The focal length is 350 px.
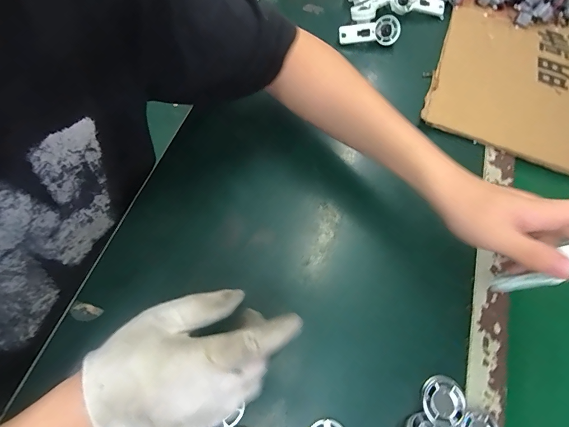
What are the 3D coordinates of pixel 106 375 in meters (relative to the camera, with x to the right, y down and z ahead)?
(-0.117, 0.107, 0.241)

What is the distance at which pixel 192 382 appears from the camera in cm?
22.9

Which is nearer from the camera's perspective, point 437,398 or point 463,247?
point 437,398

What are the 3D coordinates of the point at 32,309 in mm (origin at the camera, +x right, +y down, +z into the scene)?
(-262, 99, 381)

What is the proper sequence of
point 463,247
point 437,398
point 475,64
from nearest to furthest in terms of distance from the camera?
point 437,398
point 463,247
point 475,64

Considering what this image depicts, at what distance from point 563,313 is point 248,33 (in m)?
0.463

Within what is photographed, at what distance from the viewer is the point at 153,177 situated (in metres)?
0.392

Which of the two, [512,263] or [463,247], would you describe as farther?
[463,247]

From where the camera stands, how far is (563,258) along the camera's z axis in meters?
0.259

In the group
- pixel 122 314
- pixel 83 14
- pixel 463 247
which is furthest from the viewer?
pixel 463 247

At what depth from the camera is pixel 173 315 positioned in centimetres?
25.9

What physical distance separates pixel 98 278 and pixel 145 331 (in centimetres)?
14.6

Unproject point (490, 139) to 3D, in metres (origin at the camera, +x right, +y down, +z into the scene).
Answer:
(0.281, -0.102, 0.457)

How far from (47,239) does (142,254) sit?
3.69 inches

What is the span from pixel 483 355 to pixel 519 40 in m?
0.524

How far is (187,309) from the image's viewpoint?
26.2cm

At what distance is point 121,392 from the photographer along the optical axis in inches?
9.20

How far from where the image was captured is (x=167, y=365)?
0.230 meters

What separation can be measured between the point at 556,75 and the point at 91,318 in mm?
721

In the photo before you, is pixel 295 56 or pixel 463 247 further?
pixel 463 247

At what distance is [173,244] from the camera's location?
0.395 metres

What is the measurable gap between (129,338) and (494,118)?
50.9cm

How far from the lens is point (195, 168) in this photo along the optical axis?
0.403m
